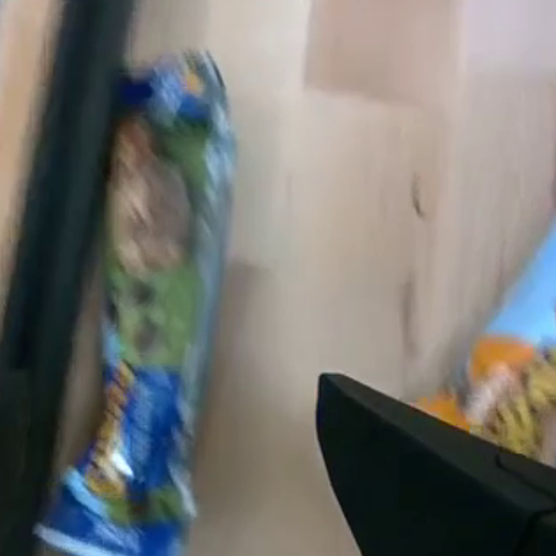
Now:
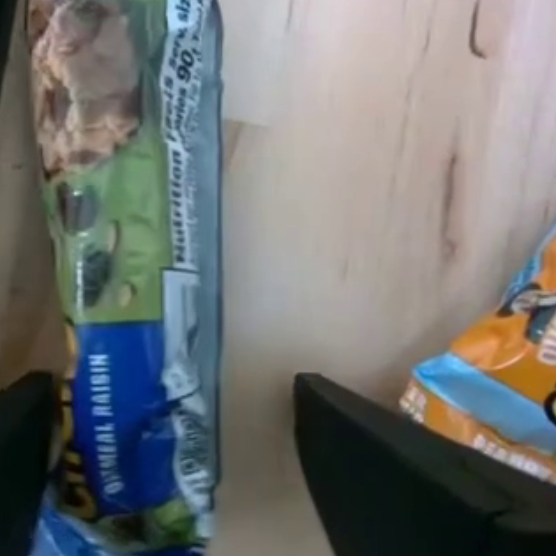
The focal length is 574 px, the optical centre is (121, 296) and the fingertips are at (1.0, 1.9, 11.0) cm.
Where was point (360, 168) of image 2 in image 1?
[341, 294]
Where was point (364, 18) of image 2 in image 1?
[337, 196]
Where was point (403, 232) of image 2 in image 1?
[375, 338]
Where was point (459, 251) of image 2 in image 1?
[417, 349]
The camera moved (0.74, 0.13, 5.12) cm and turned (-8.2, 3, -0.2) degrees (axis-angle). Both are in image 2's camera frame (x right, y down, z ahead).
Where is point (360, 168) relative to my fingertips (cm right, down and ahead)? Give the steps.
Match in image 1: (341, 294)
Lens distortion: small
Without the rotation = (341, 294) rotated by (8.2, -3, 0.2) degrees = (309, 213)
Shift in x = 309 - 360 = -51 px
Pixels from centre = 309 - 121 = 188 px
Depth = (focal length × move right - pixels from centre × move ahead) / shift = (574 × 0.74 - 188 × 5.12) / (-51) = (424.76 - 962.56) / (-51) = -537.8 / (-51) = 10.5 cm
Right of the camera = (x - centre x) × depth / focal length = (360 - 121) × 10.5 / 574 = 4.4 cm
Down from the camera = (y - centre y) × depth / focal length = (168 - 296) × 10.5 / 574 = -2.3 cm
From the fingertips = (right, down, depth) - fingertips = (4.4, -2.3, 10.5) - (1.0, 1.9, 11.0) = (3.4, -4.2, -0.5) cm
Between the fingers? no
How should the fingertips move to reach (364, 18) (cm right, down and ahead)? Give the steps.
Match in image 1: (337, 196)
Lens distortion: small
Without the rotation = (337, 196) rotated by (8.2, -3, 0.2) degrees = (311, 112)
Shift in y = 112 - 18 = 94 px
Pixels from centre = 112 - 296 = -184 px
Depth = (focal length × move down - pixels from centre × move ahead) / shift = (574 × 0.13 - (-184) × 5.12) / 94 = (74.62 - (-942.08)) / 94 = 1016.7 / 94 = 10.8 cm
Right of the camera = (x - centre x) × depth / focal length = (364 - 121) × 10.8 / 574 = 4.6 cm
Down from the camera = (y - centre y) × depth / focal length = (18 - 296) × 10.8 / 574 = -5.2 cm
From the fingertips = (right, down, depth) - fingertips = (4.6, -5.2, 10.8) - (1.0, 1.9, 11.0) = (3.6, -7.1, -0.2) cm
Between the fingers? no
